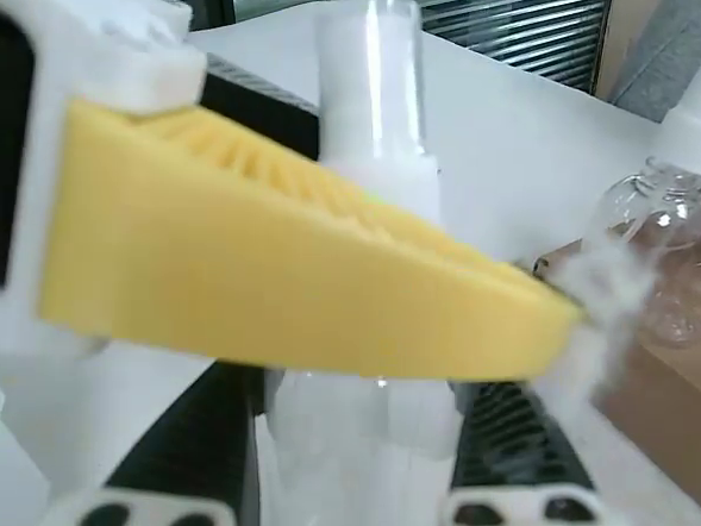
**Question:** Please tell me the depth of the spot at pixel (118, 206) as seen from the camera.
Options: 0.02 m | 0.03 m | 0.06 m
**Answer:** 0.06 m

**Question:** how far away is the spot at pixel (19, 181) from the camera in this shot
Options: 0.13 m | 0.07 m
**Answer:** 0.07 m

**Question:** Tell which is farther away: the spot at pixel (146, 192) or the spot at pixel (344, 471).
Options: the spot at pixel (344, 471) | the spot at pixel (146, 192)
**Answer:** the spot at pixel (344, 471)

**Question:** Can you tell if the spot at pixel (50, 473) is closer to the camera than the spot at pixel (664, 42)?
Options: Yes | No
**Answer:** Yes

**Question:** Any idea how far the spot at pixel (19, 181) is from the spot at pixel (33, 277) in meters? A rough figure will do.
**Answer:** 0.01 m.

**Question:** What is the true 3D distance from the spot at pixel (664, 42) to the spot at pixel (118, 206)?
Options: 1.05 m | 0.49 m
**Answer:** 0.49 m

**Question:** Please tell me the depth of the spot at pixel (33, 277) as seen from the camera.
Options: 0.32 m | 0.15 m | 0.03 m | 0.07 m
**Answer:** 0.07 m

